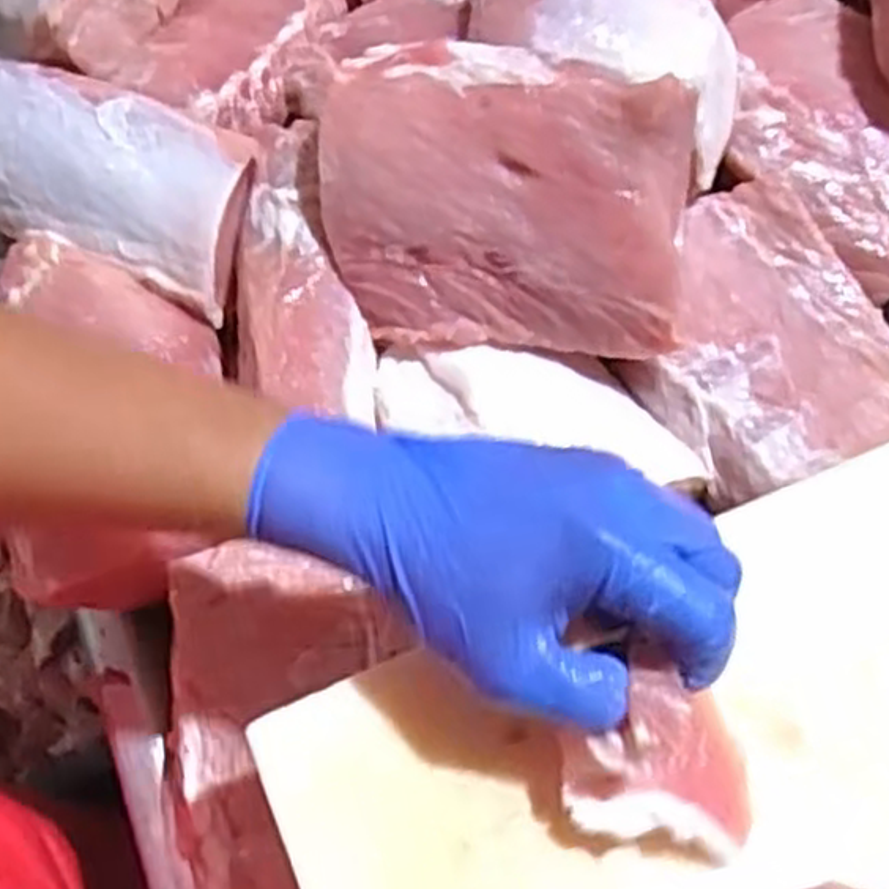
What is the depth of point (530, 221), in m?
0.462
